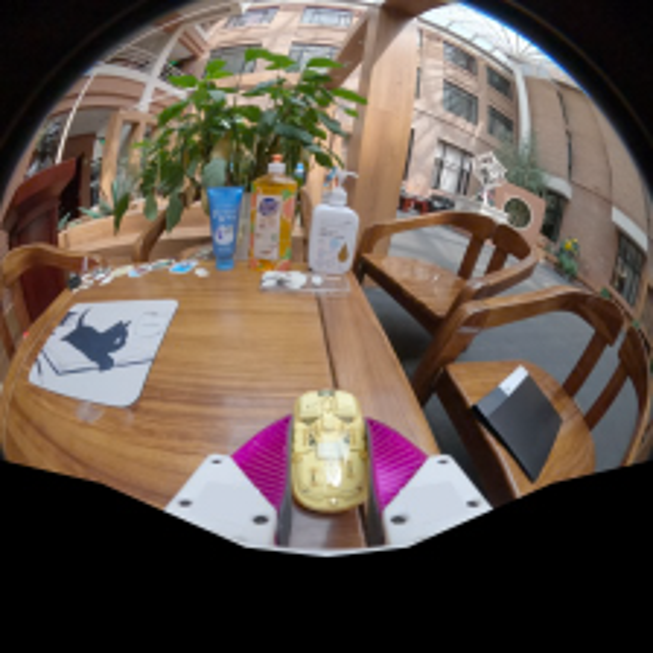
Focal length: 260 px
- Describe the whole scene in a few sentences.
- A wooden table stands in a courtyard-like space surrounded by buildings, with wooden chairs around it. On the table are a pad with a dark animal design, a blue tube, a bottle of orange liquid, a white pump bottle and some small scattered pieces. A gripper in the foreground holds a yellow toy car, and leafy green plants grow behind the table.
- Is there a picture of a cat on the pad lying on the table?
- Yes, the pad has a dark cat on it.
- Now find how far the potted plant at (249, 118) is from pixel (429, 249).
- 114.7 inches
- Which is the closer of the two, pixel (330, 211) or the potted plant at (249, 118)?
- pixel (330, 211)
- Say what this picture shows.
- It shows a gripper with a yellow car-shaped object at a wooden table holding bottles and a pad, with chairs, plants and buildings around it.
